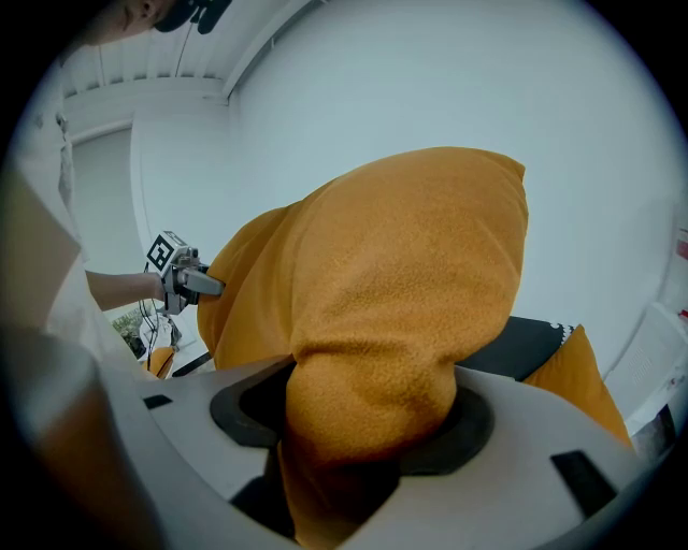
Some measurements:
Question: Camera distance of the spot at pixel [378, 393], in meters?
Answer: About 0.052 meters

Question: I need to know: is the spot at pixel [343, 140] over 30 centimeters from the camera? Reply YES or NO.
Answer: YES

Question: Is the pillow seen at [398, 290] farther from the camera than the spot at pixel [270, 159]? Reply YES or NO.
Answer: NO

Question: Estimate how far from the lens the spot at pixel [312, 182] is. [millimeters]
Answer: About 856 millimeters

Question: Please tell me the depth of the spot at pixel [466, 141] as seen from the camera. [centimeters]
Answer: About 40.7 centimeters

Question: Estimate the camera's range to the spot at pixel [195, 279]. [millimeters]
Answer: About 234 millimeters

